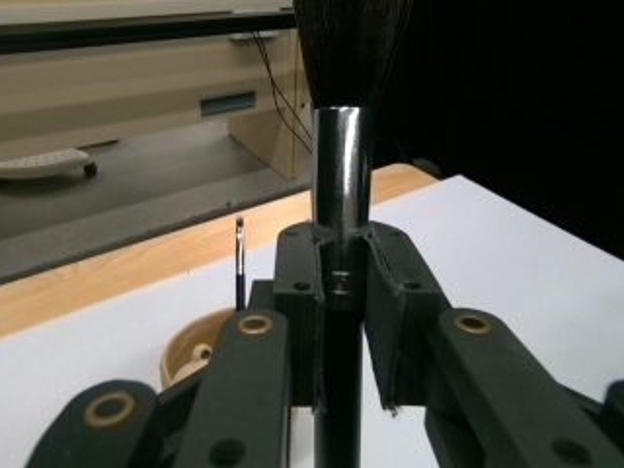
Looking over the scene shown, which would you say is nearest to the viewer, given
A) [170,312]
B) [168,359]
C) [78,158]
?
[168,359]

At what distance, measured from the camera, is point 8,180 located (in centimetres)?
169.2

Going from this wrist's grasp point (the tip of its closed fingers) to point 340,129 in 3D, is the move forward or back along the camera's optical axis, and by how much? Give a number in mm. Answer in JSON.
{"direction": "back", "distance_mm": 32}

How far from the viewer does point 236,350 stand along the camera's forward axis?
0.060 m

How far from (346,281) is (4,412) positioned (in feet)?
1.017

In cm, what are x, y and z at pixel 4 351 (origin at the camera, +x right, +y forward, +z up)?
(-23.8, 31.7, -9.1)

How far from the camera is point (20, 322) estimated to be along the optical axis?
1.195 ft

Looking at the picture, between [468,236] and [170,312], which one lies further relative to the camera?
[468,236]

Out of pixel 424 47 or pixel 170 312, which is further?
pixel 424 47

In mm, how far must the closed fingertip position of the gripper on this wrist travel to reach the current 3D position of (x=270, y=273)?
298

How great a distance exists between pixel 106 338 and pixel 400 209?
0.348 m

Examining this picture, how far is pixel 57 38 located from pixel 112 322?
76.6 cm

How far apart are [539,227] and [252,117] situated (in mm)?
1588

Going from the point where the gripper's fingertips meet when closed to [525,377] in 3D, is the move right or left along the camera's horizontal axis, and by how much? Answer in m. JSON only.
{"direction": "right", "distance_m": 0.022}

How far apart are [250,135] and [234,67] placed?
0.553 m

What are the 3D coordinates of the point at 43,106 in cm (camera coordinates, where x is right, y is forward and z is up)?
(-76.4, 117.0, 36.4)

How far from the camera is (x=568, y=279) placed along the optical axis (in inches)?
16.77

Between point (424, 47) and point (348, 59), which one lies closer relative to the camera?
point (348, 59)

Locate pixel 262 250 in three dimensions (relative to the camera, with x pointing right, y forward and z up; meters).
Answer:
(-0.052, 0.438, -0.017)

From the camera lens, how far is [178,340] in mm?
242

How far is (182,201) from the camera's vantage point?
5.388ft

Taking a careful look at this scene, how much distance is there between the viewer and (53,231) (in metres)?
1.455

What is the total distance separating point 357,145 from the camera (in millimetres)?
83

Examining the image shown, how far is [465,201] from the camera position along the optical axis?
53.9cm

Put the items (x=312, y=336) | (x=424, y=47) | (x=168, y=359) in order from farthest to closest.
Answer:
(x=424, y=47) > (x=168, y=359) > (x=312, y=336)

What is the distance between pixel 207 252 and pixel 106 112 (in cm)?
104.7

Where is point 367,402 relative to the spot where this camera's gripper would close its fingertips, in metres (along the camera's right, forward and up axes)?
(0.034, 0.189, -0.113)
